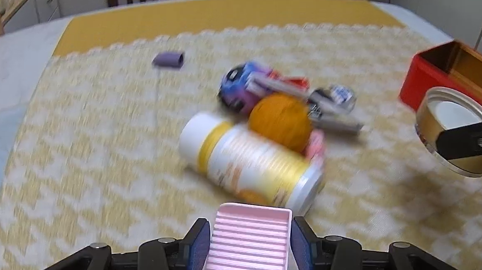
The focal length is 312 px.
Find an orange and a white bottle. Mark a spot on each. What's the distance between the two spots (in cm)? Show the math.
Orange: pixel (280, 122), depth ≈ 23.9 cm
White bottle: pixel (248, 163), depth ≈ 21.1 cm
Gap in the image plane ≈ 3.8 cm
Depth gap = 23.9 - 21.1 = 2.8 cm
Straight-line distance = √(gap in the image plane² + depth gap²) = √(3.8² + 2.8²) = 4.7 cm
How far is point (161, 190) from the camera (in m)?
0.240
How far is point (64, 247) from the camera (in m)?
0.193
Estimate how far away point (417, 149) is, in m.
0.295
